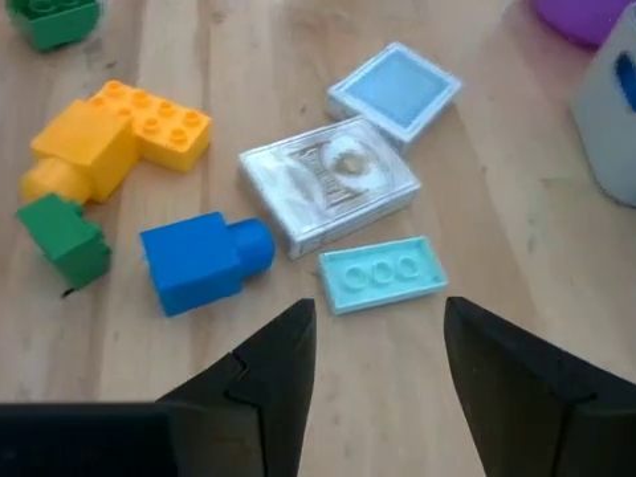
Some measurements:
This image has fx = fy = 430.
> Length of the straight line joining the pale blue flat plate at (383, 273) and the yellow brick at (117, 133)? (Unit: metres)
About 0.157 metres.
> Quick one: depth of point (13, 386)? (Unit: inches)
About 7.2 inches.
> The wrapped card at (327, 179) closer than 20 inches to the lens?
Yes.
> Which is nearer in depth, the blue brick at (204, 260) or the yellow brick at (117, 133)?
The blue brick.
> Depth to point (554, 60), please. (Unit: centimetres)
About 40.1 centimetres.
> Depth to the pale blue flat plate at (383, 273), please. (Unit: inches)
About 9.1 inches.
